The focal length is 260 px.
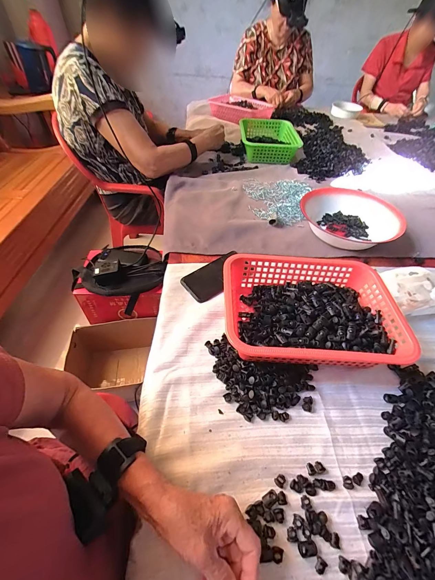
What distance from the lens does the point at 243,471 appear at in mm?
346

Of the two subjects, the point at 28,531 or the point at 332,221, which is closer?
the point at 28,531

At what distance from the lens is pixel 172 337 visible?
1.552 ft

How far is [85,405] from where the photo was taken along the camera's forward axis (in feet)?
1.071

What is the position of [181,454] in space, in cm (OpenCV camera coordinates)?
(-4.9, 22.7, 35.7)

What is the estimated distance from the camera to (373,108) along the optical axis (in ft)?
4.864

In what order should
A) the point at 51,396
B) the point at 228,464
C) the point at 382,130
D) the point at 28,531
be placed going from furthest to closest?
the point at 382,130 > the point at 228,464 > the point at 51,396 > the point at 28,531

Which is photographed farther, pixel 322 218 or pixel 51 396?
pixel 322 218

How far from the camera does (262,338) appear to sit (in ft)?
1.432

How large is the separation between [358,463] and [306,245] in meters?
0.464

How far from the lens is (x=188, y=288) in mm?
542

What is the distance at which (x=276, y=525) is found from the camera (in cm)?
31.3

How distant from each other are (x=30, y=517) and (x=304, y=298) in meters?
0.444

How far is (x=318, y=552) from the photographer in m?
0.299

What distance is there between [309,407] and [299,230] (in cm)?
45.3

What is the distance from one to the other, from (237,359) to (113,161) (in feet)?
2.342

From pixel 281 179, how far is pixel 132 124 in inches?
18.90

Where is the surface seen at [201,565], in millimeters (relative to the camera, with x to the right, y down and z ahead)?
(-15, 254, 238)

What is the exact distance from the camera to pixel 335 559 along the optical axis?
296mm

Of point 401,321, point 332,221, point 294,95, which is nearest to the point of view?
point 401,321

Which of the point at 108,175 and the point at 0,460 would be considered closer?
the point at 0,460

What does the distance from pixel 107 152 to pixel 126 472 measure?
0.794m

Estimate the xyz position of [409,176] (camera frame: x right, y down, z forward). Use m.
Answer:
(0.686, -0.403, 0.923)
